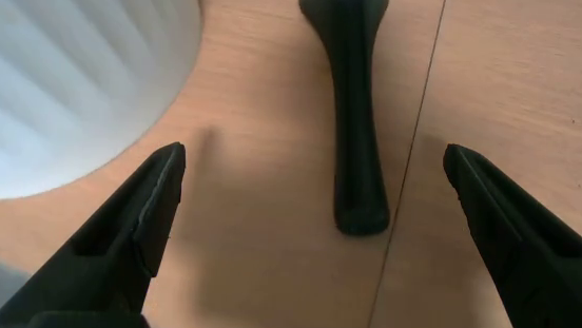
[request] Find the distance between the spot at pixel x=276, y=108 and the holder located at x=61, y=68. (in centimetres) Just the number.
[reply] 9.6
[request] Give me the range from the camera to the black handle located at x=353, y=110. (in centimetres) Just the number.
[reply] 16.1
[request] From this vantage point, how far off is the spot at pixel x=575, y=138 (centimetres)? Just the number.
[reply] 15.4
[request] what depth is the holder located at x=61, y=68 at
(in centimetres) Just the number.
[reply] 14.5
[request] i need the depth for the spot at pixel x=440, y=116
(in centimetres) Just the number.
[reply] 16.4
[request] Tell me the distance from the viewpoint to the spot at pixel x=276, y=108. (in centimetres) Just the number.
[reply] 17.7
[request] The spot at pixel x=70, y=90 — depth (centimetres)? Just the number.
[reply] 15.3
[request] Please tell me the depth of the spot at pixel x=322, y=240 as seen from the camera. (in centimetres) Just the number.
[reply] 15.3
